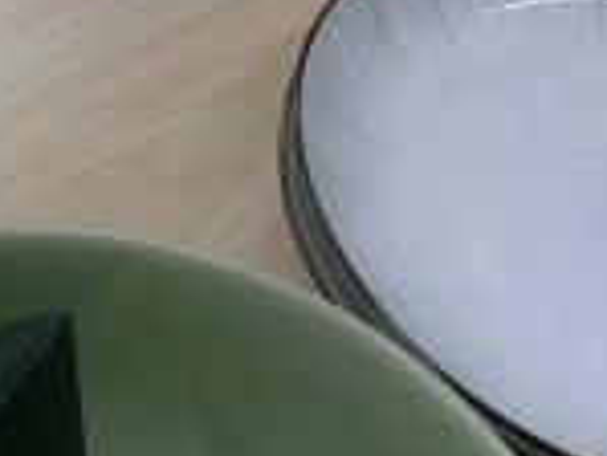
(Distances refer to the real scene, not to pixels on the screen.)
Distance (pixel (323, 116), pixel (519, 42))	0.08m
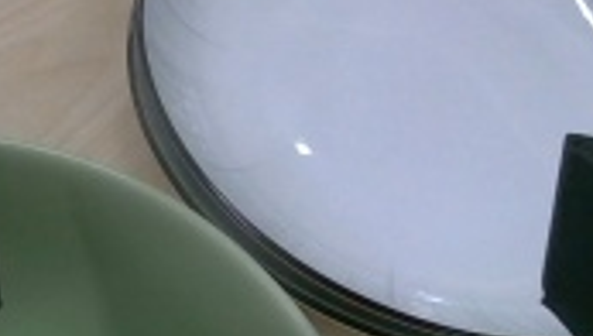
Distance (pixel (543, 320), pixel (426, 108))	0.07m
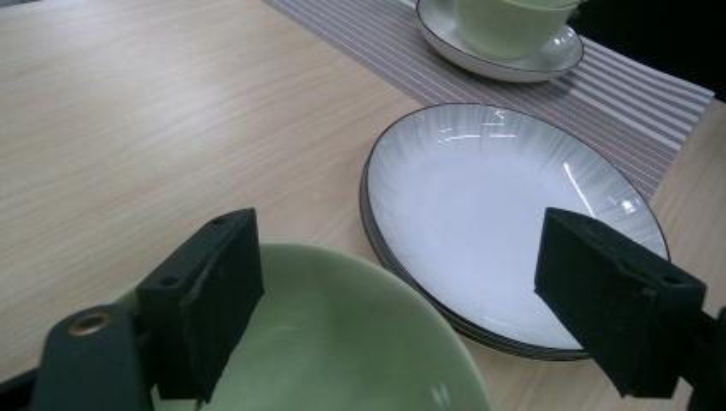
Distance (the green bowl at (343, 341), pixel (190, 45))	0.32m
